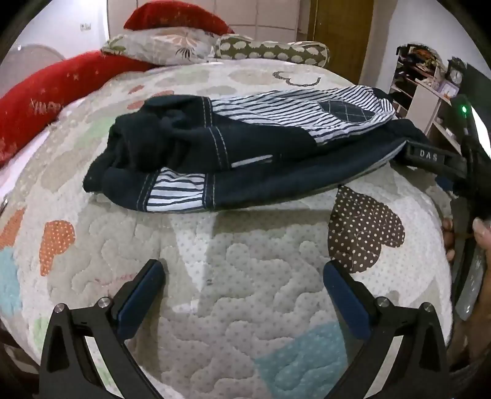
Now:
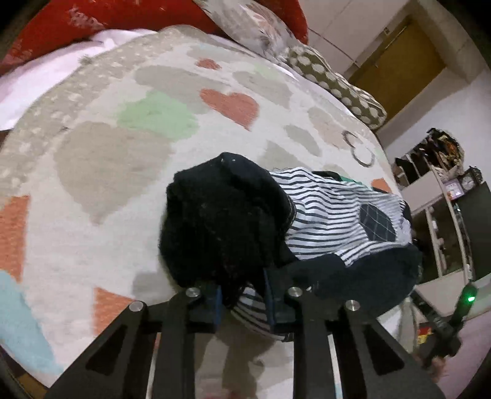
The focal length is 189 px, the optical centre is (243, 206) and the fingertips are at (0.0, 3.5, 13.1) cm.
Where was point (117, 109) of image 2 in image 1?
[74, 141]
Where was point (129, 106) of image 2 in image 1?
[81, 135]
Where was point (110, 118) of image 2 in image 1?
[71, 147]
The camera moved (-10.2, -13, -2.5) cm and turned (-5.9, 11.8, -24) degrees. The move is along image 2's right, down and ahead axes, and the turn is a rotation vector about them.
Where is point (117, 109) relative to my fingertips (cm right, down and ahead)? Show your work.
Match in image 1: (74, 141)
Lens distortion: too large to triangulate
Depth ≈ 15.9 cm
Right of the camera ≈ -14.3 cm
Down from the camera ≈ -11.1 cm
From the fingertips = (right, down, depth) - fingertips = (-14.3, -11.1, 15.9) - (0.0, 3.5, 13.1) = (-14.3, -14.6, 2.8) cm
Would the fingertips close on that exact spot? no
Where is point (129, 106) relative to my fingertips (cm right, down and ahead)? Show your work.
Match in image 1: (81, 135)
Lens distortion: too large to triangulate
Depth ≈ 16.8 cm
Right of the camera ≈ -13.2 cm
Down from the camera ≈ -11.7 cm
From the fingertips = (right, down, depth) - fingertips = (-13.2, -11.7, 16.8) - (0.0, 3.5, 13.1) = (-13.2, -15.2, 3.7) cm
Would the fingertips close on that exact spot? no
